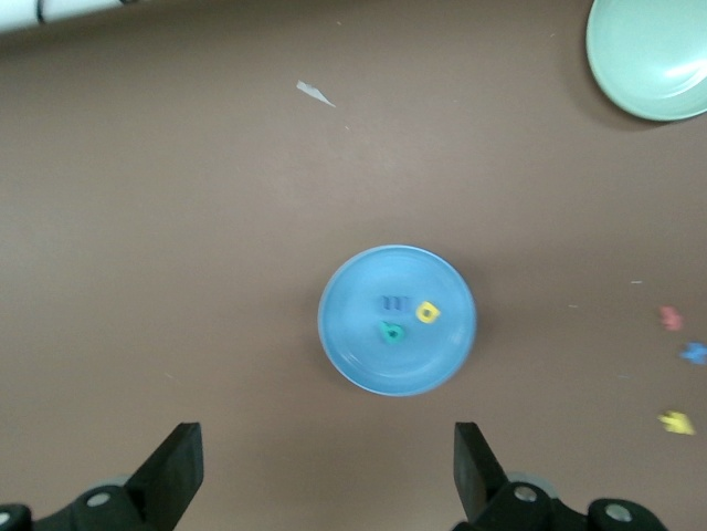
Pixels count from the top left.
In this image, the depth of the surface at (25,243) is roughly 57 cm.
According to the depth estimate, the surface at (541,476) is 59 cm from the camera.
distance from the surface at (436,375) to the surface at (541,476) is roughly 22 cm
